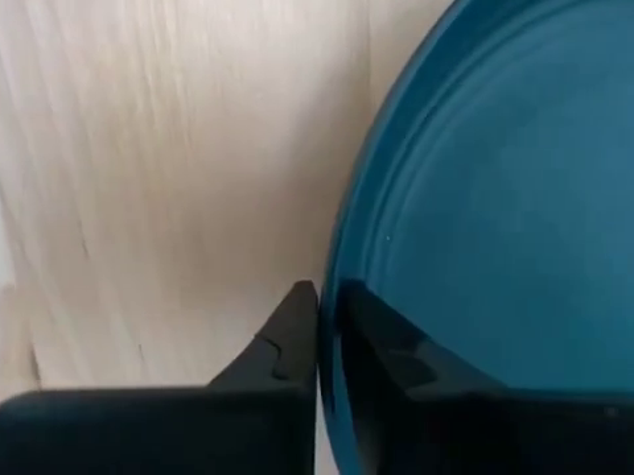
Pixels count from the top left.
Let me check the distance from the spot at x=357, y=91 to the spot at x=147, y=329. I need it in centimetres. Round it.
9

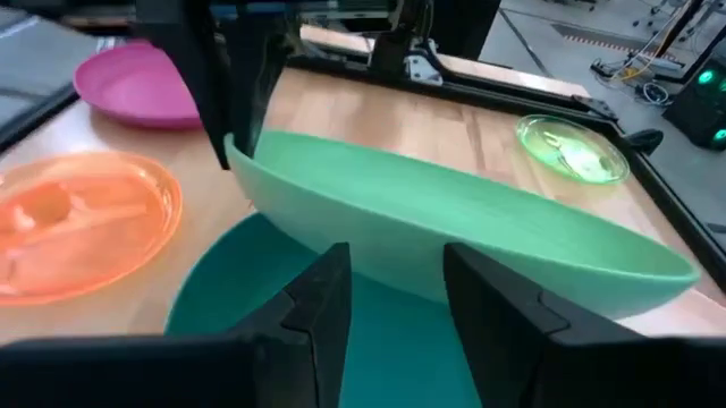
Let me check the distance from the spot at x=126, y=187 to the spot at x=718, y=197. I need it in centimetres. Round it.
342

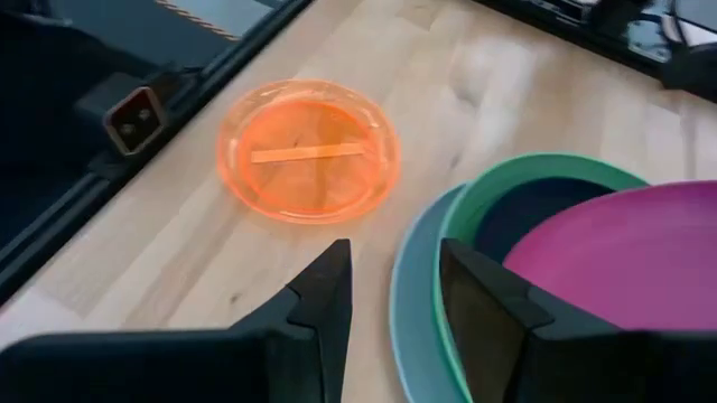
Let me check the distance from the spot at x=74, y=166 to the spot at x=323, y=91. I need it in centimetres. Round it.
22

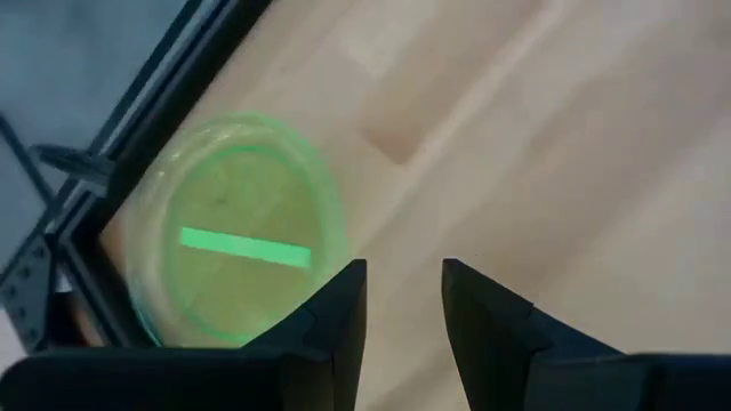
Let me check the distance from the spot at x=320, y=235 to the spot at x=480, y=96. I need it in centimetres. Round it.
12

